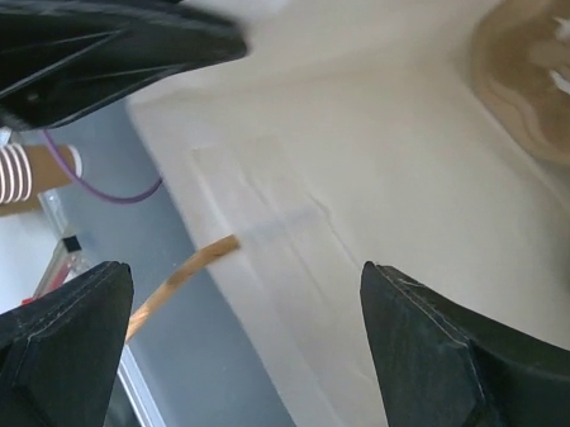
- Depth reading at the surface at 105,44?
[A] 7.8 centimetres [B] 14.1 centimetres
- [B] 14.1 centimetres
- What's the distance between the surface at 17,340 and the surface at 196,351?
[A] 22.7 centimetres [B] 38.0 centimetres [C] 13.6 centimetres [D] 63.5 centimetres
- [D] 63.5 centimetres
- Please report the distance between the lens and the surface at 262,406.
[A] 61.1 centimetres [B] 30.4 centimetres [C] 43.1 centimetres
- [A] 61.1 centimetres
